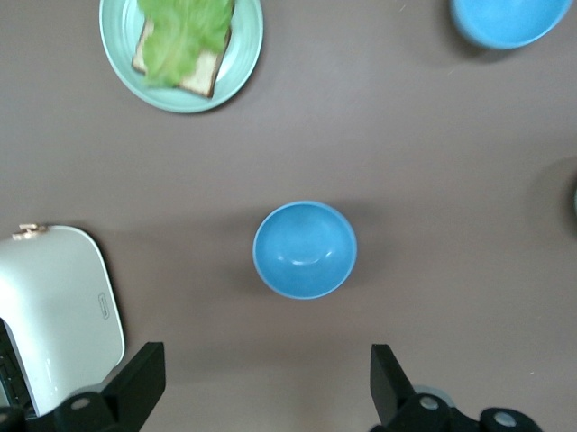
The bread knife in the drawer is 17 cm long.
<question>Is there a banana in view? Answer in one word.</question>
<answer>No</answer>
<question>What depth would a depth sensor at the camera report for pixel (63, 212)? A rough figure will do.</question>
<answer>499 mm</answer>
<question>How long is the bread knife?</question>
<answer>The bread knife is 17 cm long.</answer>
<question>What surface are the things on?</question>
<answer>They are on a plain, smooth grey surface.</answer>
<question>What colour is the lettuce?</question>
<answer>Light green</answer>
